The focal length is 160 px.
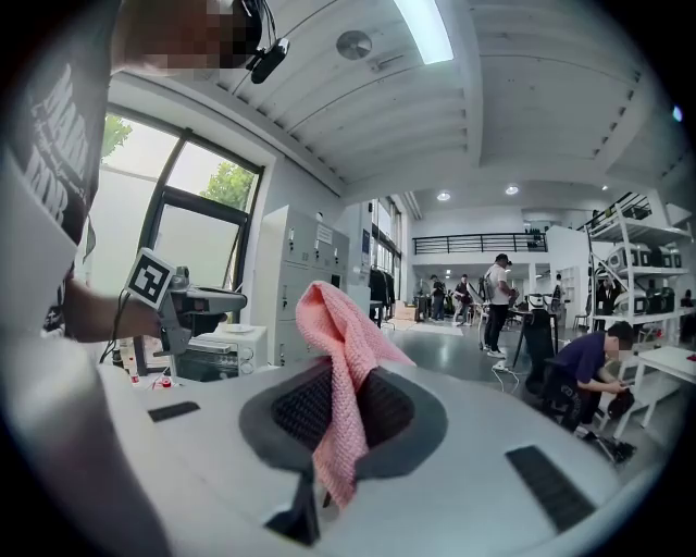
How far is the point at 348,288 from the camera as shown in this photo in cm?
184.0

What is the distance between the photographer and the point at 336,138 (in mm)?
1520

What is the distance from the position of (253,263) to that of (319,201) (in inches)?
47.93

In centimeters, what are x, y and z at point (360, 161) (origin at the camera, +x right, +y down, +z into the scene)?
(16.9, -149.9, 188.4)

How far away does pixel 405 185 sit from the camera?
1.904 meters

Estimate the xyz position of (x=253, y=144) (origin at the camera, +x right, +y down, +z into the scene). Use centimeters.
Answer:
(-92.7, -131.0, 123.1)

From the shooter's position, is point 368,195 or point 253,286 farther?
point 368,195

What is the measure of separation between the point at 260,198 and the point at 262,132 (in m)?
0.680

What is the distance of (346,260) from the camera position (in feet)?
6.048

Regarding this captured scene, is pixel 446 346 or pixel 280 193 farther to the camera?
pixel 446 346

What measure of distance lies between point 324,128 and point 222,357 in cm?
208.6

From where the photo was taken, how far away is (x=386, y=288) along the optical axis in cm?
333.0

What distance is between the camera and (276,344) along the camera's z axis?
1.092 m

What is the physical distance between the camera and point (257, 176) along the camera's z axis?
5.119ft

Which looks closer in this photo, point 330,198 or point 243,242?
point 243,242

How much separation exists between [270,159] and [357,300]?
6.291 ft

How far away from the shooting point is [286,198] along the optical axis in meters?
1.627

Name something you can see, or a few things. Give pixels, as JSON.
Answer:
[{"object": "cloth", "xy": [339, 364]}]
